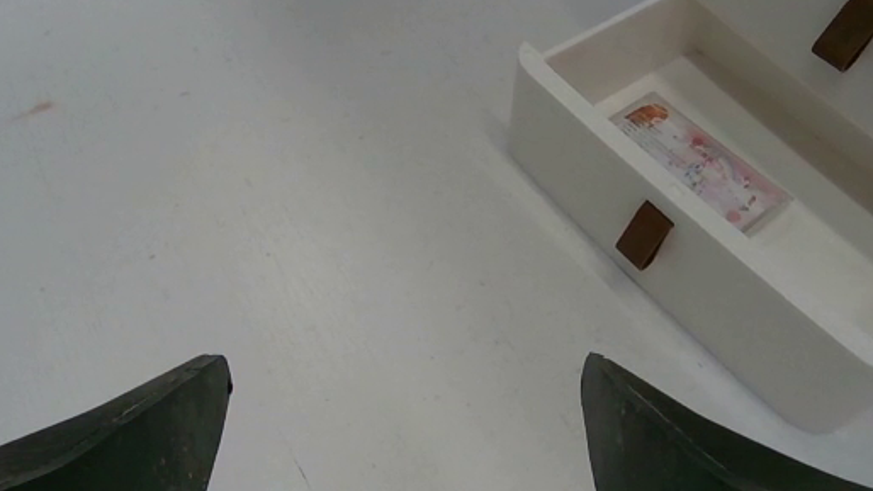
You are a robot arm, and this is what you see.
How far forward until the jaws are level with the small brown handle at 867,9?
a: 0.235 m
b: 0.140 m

a

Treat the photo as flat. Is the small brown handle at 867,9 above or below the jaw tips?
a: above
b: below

a

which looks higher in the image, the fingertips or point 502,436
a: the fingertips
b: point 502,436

a

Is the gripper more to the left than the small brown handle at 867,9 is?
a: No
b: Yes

b

